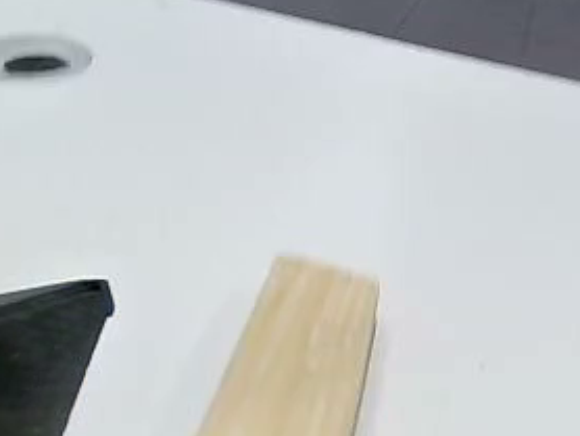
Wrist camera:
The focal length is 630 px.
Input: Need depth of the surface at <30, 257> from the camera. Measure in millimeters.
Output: about 236 millimeters
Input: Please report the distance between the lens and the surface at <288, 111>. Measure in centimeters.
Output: about 33.8 centimeters
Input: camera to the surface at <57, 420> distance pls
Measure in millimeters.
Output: about 92 millimeters
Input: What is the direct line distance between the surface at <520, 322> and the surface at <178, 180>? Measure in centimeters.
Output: about 15.2 centimeters
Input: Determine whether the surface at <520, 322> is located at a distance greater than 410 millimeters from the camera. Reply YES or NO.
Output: NO
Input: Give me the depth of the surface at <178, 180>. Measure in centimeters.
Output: about 28.1 centimeters
